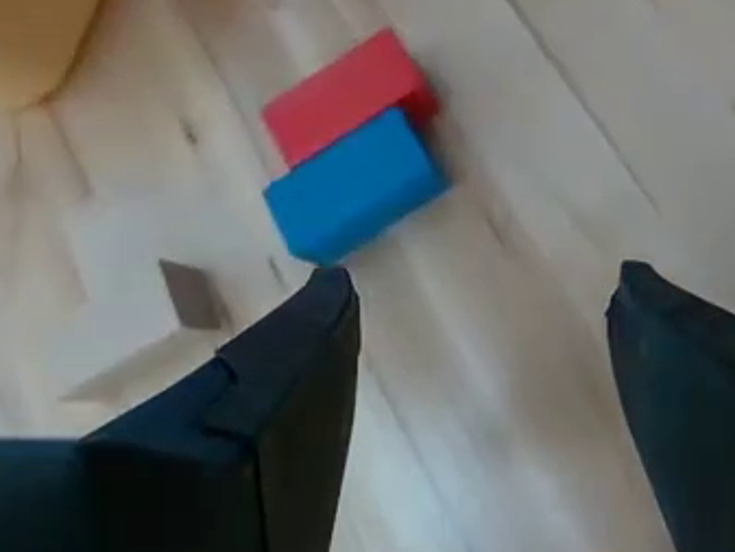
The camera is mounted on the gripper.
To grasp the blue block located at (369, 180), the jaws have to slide left.
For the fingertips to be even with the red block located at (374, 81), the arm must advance 162 mm.
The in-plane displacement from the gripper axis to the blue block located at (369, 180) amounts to 27 mm left and 31 mm down.
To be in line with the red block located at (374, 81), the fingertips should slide 26 mm left.
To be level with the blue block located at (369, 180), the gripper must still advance 141 mm.
